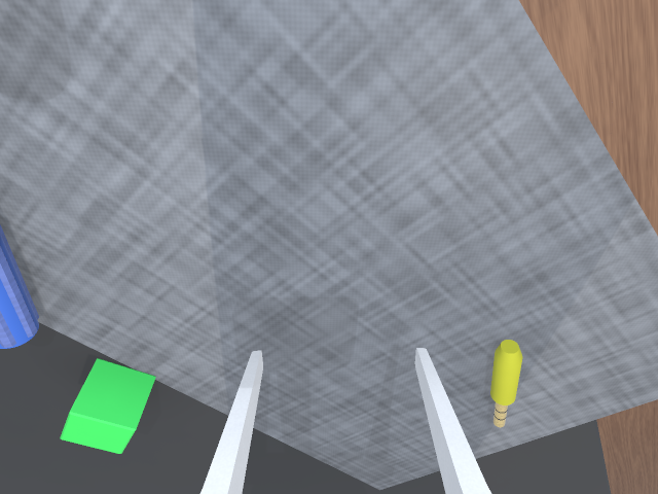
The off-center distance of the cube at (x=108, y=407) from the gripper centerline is 11.3cm to the left.
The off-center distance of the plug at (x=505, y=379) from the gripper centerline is 8.2cm to the right.
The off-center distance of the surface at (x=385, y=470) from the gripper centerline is 3.6cm to the right.
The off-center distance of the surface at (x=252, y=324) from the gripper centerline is 4.0cm to the left.
